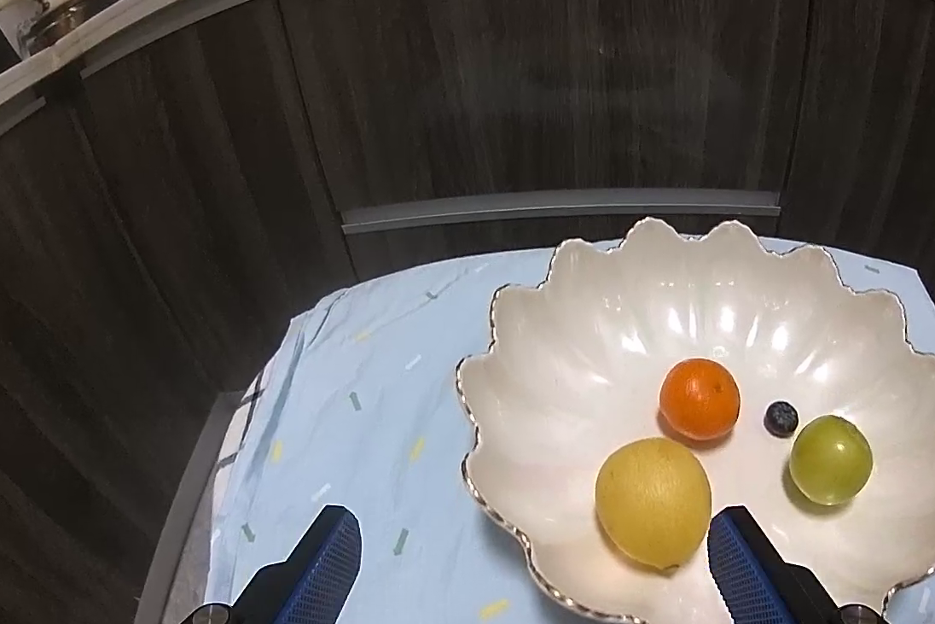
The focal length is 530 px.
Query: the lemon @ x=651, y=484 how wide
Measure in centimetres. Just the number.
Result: 5.3
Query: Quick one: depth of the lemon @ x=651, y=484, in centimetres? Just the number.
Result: 22.2
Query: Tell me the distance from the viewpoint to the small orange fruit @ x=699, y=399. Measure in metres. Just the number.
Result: 0.271
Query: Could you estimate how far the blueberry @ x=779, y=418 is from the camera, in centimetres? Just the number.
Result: 28.4
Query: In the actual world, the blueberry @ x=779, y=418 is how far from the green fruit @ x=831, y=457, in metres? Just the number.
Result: 0.050
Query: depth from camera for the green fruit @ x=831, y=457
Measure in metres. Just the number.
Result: 0.239
